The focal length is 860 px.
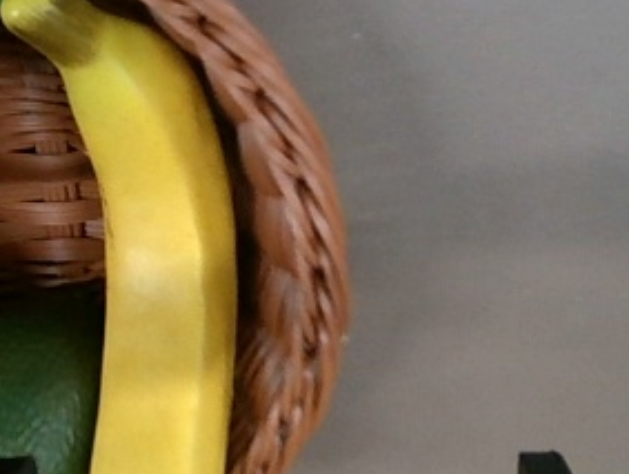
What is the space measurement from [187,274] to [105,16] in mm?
76

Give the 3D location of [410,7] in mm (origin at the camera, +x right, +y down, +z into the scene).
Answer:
(32, -78, 286)

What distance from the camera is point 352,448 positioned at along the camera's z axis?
0.353 meters

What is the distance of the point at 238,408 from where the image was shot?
0.908ft

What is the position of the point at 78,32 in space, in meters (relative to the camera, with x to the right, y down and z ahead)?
(-0.059, -0.052, 0.214)

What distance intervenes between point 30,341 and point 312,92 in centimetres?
12.2

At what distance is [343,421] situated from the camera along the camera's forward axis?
0.348 metres

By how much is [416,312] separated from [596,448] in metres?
0.099

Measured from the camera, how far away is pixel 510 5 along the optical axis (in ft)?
0.942

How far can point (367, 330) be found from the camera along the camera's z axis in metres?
0.333

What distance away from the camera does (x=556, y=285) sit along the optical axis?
1.075ft

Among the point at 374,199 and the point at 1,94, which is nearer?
the point at 1,94

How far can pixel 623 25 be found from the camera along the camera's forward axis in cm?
29.1

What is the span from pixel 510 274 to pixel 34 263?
0.172 m

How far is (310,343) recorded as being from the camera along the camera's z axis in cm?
25.4

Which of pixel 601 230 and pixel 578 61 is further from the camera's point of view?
pixel 601 230

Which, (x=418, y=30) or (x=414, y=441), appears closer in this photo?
(x=418, y=30)
